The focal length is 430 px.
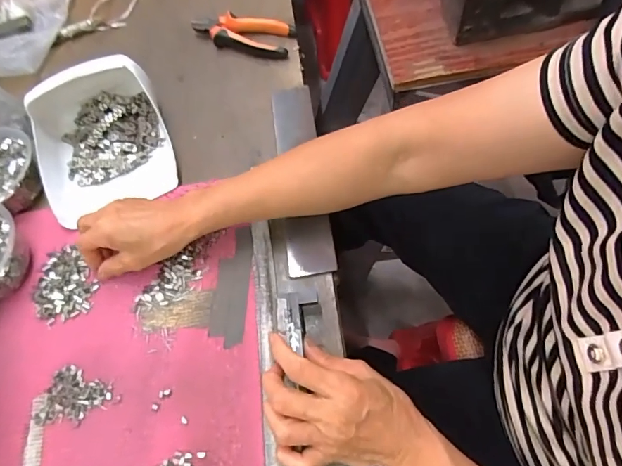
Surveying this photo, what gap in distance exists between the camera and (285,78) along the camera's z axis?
0.555 metres

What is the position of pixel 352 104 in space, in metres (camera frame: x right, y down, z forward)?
(0.098, -0.309, 1.019)

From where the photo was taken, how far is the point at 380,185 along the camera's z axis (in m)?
0.412

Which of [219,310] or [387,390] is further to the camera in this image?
[219,310]

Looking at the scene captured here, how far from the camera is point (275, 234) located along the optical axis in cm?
46.3

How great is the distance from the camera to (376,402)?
0.356 meters

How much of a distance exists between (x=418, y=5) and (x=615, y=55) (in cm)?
43.1

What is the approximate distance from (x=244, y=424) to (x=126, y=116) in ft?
1.253

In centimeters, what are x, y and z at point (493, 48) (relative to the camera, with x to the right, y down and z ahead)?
(24.3, -24.9, 58.1)

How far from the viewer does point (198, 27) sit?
0.585 m

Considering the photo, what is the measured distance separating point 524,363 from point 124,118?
52.5 centimetres

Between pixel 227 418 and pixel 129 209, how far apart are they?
0.214m

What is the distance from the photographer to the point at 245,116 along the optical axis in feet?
1.750

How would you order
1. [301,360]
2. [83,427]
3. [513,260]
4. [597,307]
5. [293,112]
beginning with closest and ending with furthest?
[597,307] < [301,360] < [83,427] < [293,112] < [513,260]

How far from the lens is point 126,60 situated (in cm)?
47.7

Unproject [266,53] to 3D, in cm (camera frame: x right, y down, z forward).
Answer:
(-6.1, -24.1, 56.0)

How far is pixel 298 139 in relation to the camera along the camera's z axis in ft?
1.728

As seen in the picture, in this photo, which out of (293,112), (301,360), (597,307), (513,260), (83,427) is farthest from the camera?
(513,260)

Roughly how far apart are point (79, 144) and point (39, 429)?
314 millimetres

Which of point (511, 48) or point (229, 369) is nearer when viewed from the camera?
point (229, 369)

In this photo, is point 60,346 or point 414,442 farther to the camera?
point 60,346

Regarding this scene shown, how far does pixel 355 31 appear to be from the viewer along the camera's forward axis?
0.795 meters

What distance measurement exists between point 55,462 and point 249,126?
0.395 meters
